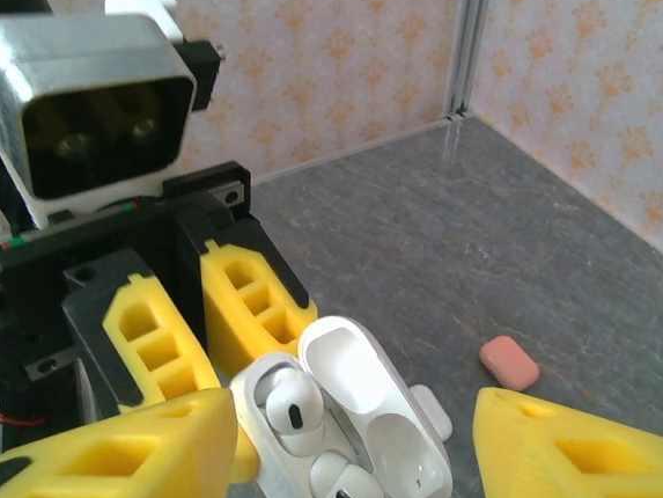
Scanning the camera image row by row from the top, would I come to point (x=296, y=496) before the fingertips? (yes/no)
No.
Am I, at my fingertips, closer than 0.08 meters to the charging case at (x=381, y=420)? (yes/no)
Yes.
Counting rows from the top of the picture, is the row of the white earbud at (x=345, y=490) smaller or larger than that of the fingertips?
Larger.
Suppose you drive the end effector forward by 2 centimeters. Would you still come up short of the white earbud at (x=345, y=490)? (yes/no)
No.
